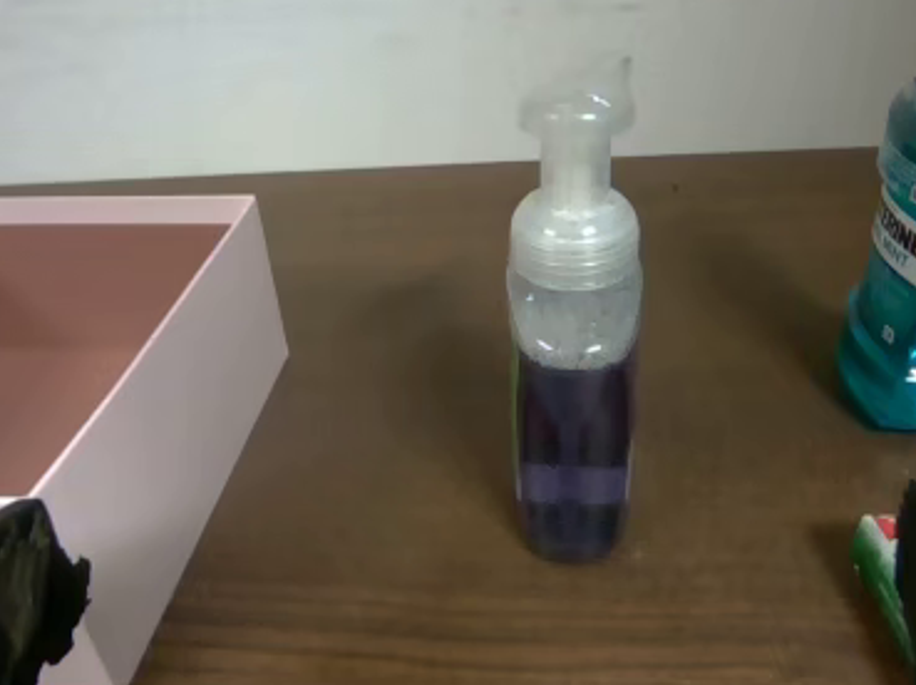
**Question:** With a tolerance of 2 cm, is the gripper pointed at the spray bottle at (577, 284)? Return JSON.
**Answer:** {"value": false}

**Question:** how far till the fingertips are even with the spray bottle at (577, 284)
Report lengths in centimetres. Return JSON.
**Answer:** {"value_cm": 14.0}

